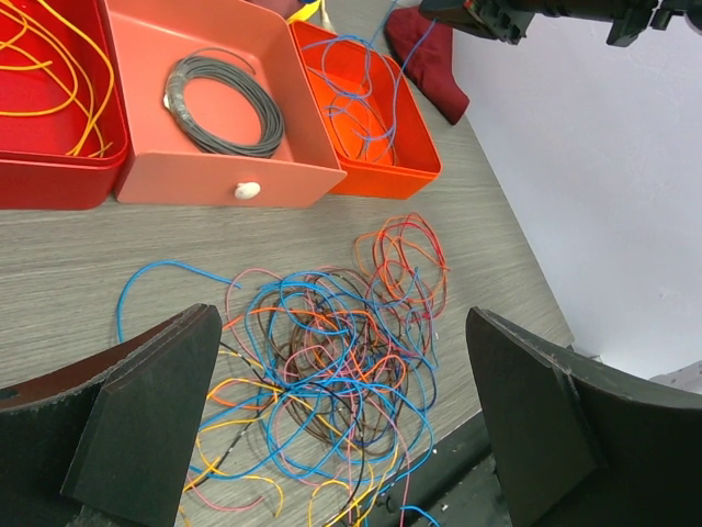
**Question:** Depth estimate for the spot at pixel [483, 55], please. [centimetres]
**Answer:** about 81.8 cm

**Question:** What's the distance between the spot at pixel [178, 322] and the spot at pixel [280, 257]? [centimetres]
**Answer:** about 27.1 cm

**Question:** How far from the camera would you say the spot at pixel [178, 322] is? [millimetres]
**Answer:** about 121 mm

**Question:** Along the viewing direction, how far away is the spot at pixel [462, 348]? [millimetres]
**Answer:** about 509 mm

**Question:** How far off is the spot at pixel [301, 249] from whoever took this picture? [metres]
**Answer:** about 0.411 m

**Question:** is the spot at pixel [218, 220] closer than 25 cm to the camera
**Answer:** nope

